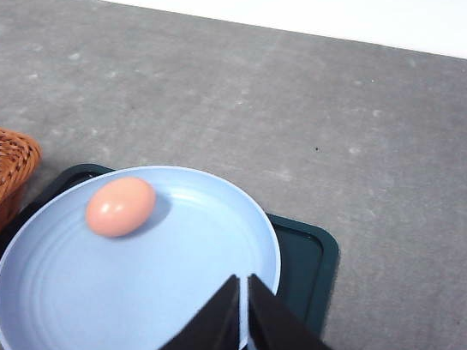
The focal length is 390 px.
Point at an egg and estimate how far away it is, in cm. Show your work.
Position in the image: (121, 206)
Edges: (89, 227), (151, 186)
Size in pixels = √((151 − 89)² + (227 − 186)²) = 74 px
Real size ≈ 5.8 cm
Distance = focal length × real size ÷ size in pixels = 390 × 5.8 ÷ 74 = 30.6 cm
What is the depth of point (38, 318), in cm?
26.3
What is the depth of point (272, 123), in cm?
45.1
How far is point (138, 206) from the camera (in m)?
0.30
